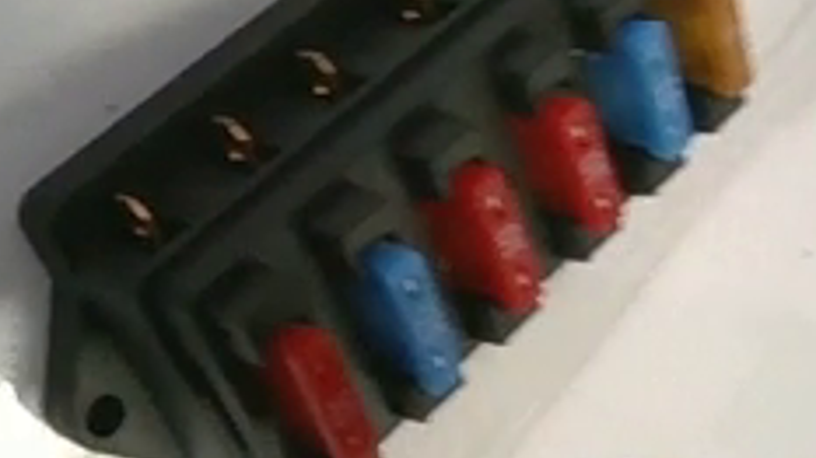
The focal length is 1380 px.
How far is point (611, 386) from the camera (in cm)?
24.5
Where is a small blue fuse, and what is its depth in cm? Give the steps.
Location: (411, 330)
Opposite edges: (371, 245), (443, 397)
Size in pixels = √((443 − 371)² + (397 − 245)²) = 168 px
Actual size ≈ 2.0 cm
Distance from the camera = focal length × actual size / size in pixels = 1380 × 2.0 / 168 = 16.4 cm
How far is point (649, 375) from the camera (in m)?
0.253
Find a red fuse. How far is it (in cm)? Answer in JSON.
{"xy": [309, 382], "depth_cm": 15.0}
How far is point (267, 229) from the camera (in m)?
0.151
